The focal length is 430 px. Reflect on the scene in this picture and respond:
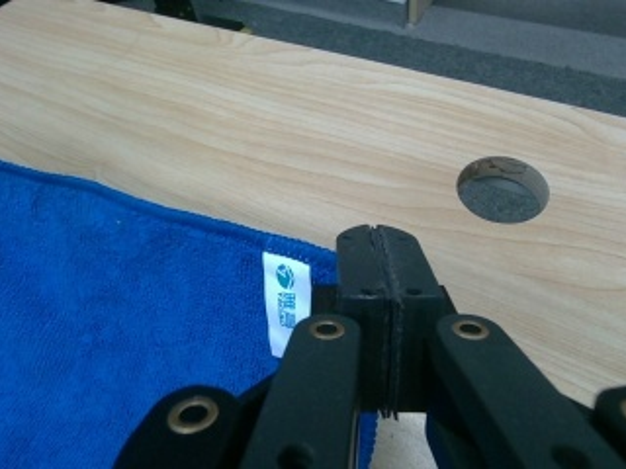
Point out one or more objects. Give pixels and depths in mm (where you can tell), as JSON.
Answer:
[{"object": "label", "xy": [284, 301]}, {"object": "towel", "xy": [89, 331], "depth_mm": 205}]

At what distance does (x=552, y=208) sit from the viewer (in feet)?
0.731

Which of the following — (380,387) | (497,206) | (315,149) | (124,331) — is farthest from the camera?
(315,149)

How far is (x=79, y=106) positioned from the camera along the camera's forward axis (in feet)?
1.131

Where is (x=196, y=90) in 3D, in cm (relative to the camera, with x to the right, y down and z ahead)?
(-9.0, -11.1, 33.3)

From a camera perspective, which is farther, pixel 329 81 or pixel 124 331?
pixel 329 81

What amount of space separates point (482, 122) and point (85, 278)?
0.244 meters

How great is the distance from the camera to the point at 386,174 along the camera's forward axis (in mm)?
254

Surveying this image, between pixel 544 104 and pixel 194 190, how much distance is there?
9.14 inches

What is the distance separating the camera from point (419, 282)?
0.082 m

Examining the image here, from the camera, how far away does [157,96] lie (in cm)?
33.6

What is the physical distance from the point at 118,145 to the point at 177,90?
0.065 m

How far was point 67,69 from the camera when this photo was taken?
38.0 centimetres

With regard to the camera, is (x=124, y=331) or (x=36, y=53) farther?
(x=36, y=53)

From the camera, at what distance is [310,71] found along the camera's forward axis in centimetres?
32.6

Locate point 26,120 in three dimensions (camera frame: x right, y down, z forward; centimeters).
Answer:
(-22.6, -9.0, 34.5)

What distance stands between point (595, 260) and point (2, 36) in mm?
546

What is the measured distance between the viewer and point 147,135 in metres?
0.310
